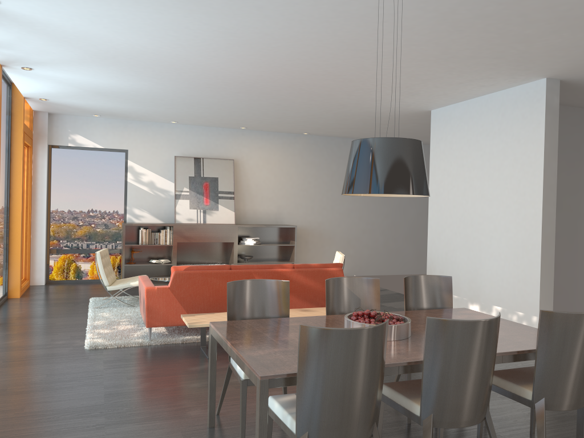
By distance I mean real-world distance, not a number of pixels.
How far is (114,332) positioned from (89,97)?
3939 mm

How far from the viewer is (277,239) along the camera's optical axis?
1079cm

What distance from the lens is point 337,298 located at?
398 centimetres

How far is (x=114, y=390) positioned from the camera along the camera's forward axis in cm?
408

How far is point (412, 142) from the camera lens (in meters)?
3.09

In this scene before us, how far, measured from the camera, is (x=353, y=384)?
233cm

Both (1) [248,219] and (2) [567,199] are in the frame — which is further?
(1) [248,219]

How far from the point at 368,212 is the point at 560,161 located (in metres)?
4.80

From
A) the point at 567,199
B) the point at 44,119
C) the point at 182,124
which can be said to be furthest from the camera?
the point at 182,124

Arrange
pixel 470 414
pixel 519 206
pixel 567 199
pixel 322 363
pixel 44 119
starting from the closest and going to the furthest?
pixel 322 363 → pixel 470 414 → pixel 519 206 → pixel 567 199 → pixel 44 119

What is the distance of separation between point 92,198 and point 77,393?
20.7ft

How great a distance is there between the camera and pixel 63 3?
416 centimetres

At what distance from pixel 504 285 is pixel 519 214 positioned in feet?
3.16

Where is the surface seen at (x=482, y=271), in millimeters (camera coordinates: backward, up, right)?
(-6986, -790, 2635)

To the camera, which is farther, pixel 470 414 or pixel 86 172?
pixel 86 172

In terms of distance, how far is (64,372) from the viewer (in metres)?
4.49

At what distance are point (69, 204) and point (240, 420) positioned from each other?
7.63 meters

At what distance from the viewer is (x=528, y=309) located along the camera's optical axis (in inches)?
245

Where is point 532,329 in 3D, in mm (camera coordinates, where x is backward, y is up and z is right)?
(-3489, -792, 1658)

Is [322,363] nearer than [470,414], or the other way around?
[322,363]

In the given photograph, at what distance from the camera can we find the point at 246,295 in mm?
3733

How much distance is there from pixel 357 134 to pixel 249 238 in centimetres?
325

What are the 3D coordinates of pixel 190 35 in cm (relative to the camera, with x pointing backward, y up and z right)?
(-486, 172, -97)
